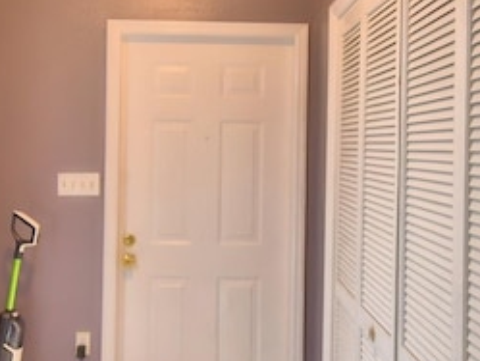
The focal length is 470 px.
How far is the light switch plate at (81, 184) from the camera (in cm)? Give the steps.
Edges: (56, 184), (101, 184)
Actual size: about 23.1 cm
Apparent size = 101 - 56 = 45 px
Distance from the camera = focal length * actual size / apparent size = 470 * 23.1 / 45 = 241.3 cm
